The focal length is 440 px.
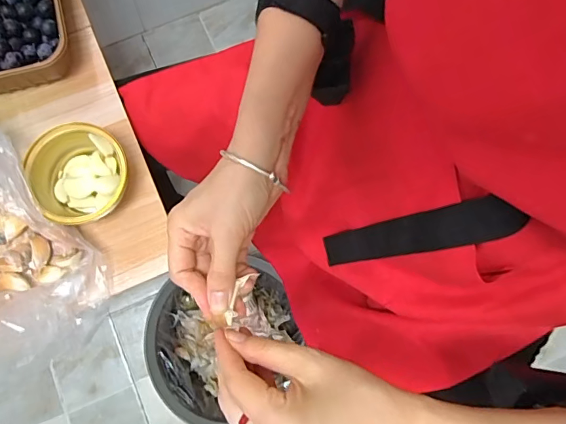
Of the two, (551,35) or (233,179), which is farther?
(233,179)

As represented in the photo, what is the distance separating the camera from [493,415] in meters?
0.269

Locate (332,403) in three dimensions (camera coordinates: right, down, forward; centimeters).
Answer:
(2.4, 9.8, 24.2)

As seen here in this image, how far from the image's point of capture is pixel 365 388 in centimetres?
25.5

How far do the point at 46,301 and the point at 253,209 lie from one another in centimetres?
24.5

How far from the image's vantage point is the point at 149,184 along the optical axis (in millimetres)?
458

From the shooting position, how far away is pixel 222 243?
0.283 m

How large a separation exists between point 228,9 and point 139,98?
68.3 cm

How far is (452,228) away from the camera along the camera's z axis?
34.7 cm

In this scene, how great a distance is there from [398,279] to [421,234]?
3.59 inches

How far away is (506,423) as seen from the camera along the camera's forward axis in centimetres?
26.6

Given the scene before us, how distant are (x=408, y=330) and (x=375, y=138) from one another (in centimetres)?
20.0

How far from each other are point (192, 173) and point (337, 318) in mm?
247

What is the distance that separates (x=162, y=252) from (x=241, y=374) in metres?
0.226

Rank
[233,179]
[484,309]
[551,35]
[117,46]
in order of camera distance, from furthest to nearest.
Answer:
[117,46]
[484,309]
[233,179]
[551,35]

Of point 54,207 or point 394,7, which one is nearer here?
point 394,7

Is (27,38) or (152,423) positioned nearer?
(27,38)

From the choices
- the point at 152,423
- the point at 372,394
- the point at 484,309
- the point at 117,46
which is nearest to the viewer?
the point at 372,394

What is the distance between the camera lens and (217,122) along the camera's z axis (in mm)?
490

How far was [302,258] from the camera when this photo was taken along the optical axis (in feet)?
1.987

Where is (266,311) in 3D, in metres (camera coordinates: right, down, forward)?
(-0.035, 0.173, 0.795)

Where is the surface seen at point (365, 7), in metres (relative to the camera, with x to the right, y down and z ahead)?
(0.069, -0.178, 0.382)

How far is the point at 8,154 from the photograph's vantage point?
0.374 m
